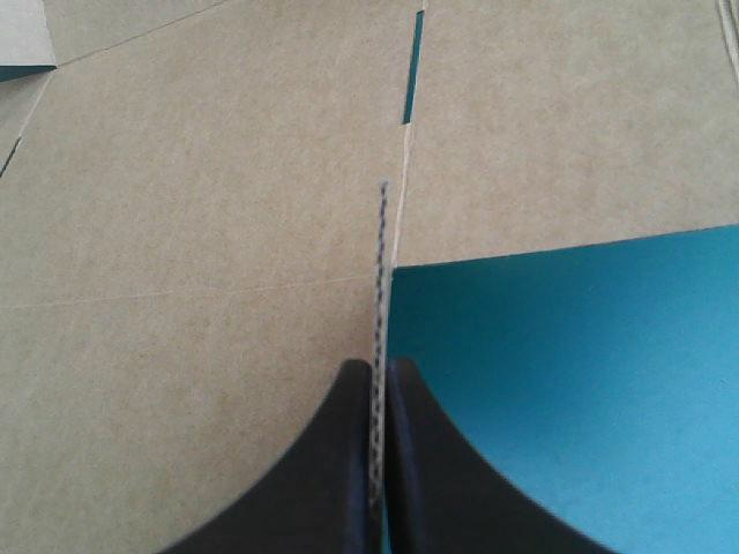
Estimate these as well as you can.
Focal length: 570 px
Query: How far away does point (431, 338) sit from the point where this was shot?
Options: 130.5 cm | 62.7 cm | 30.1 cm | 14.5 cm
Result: 30.1 cm
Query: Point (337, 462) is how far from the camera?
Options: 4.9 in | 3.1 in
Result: 3.1 in
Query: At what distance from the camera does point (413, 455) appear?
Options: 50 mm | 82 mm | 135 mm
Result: 82 mm
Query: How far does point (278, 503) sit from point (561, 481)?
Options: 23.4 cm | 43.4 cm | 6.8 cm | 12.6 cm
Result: 23.4 cm
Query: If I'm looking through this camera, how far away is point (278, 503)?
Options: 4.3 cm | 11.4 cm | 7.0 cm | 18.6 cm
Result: 7.0 cm
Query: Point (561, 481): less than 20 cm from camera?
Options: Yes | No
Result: No
